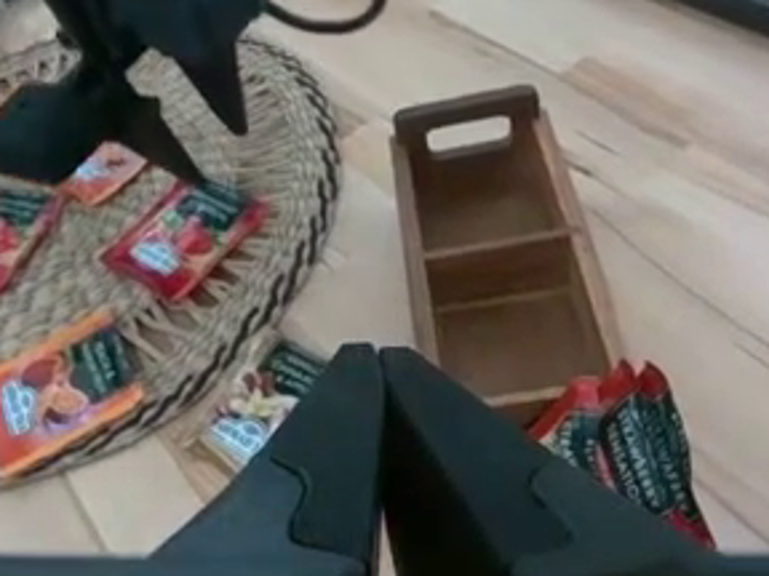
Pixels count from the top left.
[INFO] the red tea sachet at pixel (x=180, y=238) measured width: 72 mm
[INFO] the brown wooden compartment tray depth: 381 mm
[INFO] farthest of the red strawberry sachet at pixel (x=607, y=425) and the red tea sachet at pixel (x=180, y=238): the red tea sachet
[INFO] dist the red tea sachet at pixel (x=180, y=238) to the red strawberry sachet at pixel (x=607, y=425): 257 mm
